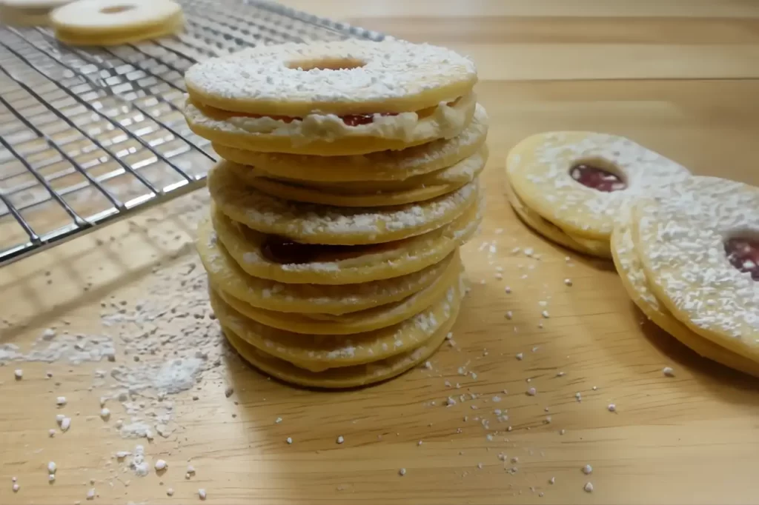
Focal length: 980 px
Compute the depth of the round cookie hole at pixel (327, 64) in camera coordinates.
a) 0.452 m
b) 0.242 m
b
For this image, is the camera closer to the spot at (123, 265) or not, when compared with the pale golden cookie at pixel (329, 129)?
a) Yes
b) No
b
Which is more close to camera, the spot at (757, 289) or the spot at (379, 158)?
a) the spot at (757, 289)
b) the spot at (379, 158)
b
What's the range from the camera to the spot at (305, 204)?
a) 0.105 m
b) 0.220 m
b
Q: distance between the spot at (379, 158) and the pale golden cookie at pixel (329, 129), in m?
0.016 m.
